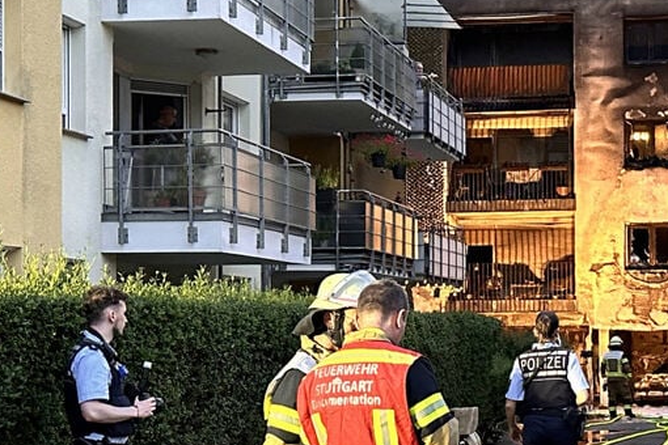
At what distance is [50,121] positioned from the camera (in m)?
17.2

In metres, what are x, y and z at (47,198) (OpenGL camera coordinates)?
(-3.29, 0.28, -17.19)

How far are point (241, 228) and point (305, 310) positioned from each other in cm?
472

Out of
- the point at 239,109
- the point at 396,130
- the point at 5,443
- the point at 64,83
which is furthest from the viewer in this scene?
the point at 396,130

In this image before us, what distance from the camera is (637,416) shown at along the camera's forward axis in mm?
32190

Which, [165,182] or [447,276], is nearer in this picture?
[165,182]

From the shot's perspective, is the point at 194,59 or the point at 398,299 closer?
the point at 398,299

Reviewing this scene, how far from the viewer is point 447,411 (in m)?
6.37

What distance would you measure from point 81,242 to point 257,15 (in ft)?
14.3

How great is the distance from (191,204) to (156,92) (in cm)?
402

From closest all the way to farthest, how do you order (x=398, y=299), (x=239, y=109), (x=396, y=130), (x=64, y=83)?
(x=398, y=299), (x=64, y=83), (x=239, y=109), (x=396, y=130)

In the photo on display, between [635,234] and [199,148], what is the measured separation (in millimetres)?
28740

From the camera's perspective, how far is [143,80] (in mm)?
22974

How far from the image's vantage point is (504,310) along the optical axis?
47297 mm

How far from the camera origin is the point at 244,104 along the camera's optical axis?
86.7 feet

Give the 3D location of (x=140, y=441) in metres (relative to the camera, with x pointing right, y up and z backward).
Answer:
(-1.48, -1.68, -11.43)

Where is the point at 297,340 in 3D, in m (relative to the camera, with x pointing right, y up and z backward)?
(-0.38, -1.24, -15.63)

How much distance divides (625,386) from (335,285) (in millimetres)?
32514

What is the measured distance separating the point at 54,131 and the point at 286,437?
11.2 meters

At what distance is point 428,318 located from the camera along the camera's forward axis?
23.6m

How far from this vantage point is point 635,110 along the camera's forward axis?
46.3 m

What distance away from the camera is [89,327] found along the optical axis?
8884 millimetres

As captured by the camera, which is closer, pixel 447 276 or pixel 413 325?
pixel 413 325
